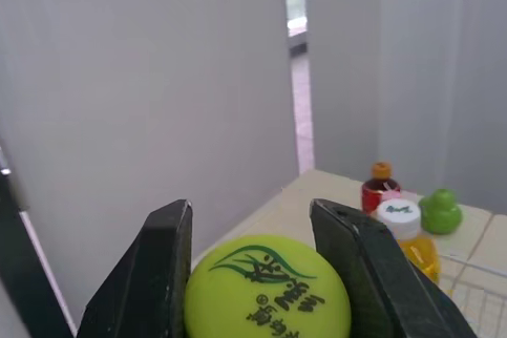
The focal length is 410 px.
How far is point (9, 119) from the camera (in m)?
0.606
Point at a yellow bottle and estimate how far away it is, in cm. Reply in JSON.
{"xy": [268, 308], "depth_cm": 7.1}
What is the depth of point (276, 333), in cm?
6.7
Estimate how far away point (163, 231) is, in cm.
7.8
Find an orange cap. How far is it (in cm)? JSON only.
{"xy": [381, 169], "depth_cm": 63.8}
